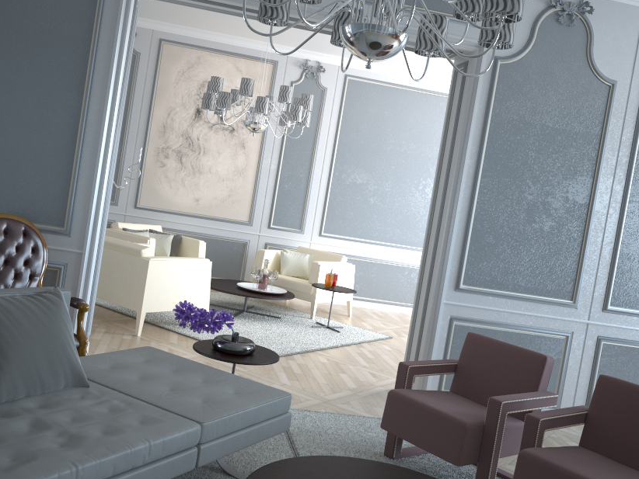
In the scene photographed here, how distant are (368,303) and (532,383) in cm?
481

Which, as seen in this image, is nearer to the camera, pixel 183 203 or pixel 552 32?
pixel 552 32

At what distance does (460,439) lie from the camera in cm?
285

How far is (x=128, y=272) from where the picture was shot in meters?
4.97

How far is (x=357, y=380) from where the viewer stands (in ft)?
15.3

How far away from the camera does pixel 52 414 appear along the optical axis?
2.13 metres

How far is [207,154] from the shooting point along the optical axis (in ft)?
24.5

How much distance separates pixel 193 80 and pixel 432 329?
4.36 meters

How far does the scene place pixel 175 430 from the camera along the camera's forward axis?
2.19 metres

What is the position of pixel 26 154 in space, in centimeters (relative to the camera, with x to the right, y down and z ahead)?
(-160, -46, 371)

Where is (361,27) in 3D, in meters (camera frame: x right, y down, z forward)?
(0.13, -0.68, 2.20)

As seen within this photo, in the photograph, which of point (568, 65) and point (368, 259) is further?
point (368, 259)

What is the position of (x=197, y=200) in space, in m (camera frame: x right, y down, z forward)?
(-1.33, -0.43, 7.49)

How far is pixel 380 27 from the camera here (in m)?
2.19

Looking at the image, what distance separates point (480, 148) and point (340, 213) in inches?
145

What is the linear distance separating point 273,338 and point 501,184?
7.26ft

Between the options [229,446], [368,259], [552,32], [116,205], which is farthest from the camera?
[368,259]

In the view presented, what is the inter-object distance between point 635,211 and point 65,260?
11.4 feet

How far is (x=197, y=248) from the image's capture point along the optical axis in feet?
22.5

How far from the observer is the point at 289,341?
215 inches

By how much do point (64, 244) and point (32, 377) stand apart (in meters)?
1.67

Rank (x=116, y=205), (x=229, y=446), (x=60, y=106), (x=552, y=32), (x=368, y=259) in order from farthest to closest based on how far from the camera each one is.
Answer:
(x=368, y=259)
(x=116, y=205)
(x=552, y=32)
(x=60, y=106)
(x=229, y=446)

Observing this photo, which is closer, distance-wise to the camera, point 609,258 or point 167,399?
point 167,399
